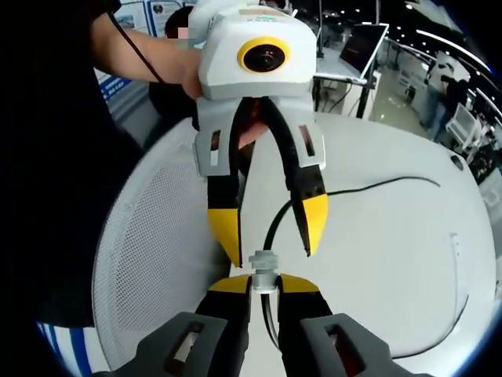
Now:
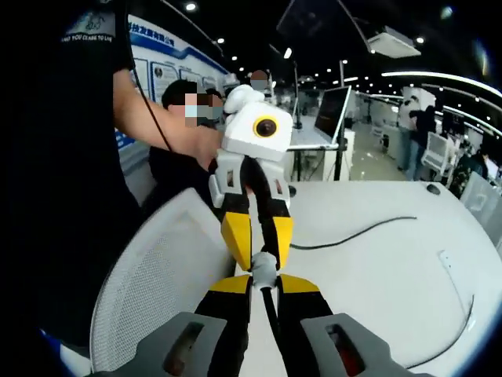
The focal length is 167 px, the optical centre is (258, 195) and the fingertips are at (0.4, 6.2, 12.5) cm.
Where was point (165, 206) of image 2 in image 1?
[160, 141]
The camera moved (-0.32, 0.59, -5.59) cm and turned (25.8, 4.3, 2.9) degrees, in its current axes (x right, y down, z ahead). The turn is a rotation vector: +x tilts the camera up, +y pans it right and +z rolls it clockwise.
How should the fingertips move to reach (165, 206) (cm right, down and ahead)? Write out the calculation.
Match in image 1: (160, 141)
Lens distortion: too large to triangulate
Depth by eye ≈ 27.6 cm
Right of the camera ≈ -17.3 cm
Down from the camera ≈ 2.1 cm
Offset = (right, down, depth) - fingertips = (-17.3, 2.1, 27.6) - (0.4, 6.2, 12.5) = (-17.7, -4.1, 15.1) cm
Between the fingers? no
